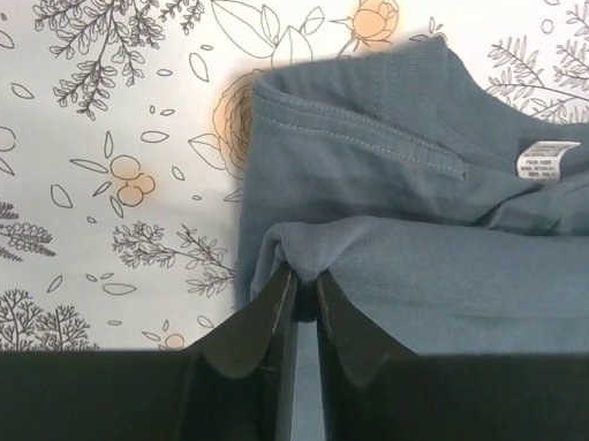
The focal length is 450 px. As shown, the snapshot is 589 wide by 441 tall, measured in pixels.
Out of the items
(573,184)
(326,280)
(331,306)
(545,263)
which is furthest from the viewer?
(573,184)

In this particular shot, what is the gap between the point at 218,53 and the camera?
0.152 m

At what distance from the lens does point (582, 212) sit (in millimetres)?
207

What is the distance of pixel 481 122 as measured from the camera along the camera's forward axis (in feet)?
0.618

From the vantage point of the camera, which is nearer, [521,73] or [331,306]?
[331,306]

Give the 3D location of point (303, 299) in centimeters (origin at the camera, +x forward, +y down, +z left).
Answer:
(14.5, 2.6, -0.3)

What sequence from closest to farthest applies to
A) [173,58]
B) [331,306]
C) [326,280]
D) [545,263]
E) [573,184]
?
[331,306] → [326,280] → [173,58] → [545,263] → [573,184]

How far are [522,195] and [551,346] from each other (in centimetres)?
7.6

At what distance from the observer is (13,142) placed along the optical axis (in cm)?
14.1

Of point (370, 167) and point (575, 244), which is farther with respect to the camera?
point (575, 244)

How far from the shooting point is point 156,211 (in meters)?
0.162

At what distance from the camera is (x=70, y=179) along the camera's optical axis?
0.492 feet

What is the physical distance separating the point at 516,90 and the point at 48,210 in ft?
0.631

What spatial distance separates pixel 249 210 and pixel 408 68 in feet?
0.255

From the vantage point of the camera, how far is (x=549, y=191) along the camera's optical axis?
19.7cm

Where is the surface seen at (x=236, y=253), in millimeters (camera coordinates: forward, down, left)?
(177, 13, 22)

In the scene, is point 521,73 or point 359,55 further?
point 521,73

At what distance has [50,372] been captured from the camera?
0.110ft

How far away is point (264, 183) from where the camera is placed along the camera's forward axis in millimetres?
160

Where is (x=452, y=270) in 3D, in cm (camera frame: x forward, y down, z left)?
(16.5, 1.8, -5.8)

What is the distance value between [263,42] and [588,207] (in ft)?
0.551

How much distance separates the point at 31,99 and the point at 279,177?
81 mm
